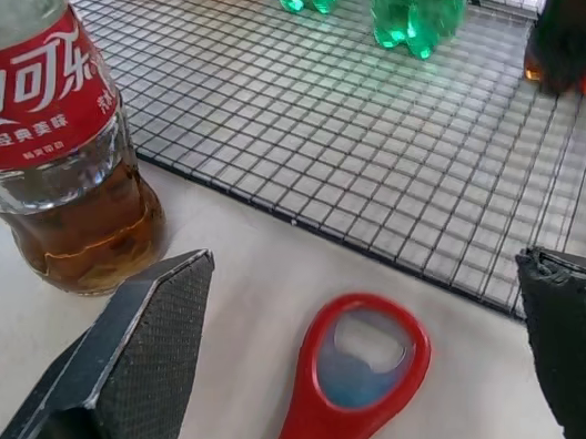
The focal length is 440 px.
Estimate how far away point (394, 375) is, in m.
0.16
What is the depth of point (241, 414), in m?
0.15
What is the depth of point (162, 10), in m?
0.33
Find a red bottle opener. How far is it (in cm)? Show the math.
Pixel: (344, 399)
Endpoints: (295, 385), (393, 416)
Size in pixels = sqrt((393 - 295)^2 + (416 - 385)^2) = 103 px
Physical size ≈ 3.5 cm
Distance from the camera = focal length * physical size / size in pixels = 440 * 3.5 / 103 = 15.0 cm
